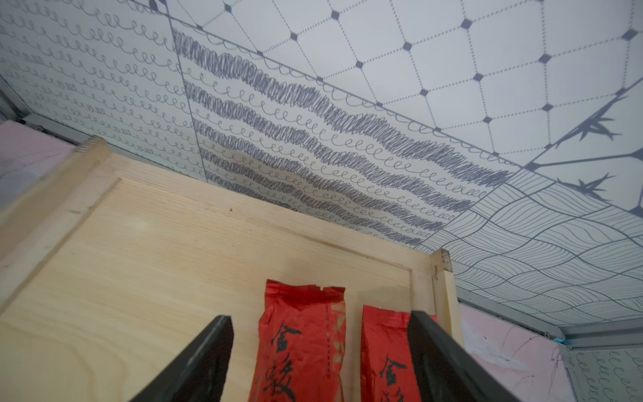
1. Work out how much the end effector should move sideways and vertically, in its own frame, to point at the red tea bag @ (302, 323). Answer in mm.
left by 10 millimetres / down by 33 millimetres
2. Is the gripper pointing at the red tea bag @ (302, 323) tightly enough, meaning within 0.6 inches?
no
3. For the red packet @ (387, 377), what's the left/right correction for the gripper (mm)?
right by 40 millimetres
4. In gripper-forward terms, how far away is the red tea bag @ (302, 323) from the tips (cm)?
2.5 centimetres
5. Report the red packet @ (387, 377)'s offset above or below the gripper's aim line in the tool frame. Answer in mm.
down by 61 millimetres
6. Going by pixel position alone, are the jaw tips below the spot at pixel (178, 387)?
no
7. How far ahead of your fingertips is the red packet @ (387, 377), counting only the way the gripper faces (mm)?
12 millimetres
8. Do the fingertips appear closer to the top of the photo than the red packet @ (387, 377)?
yes
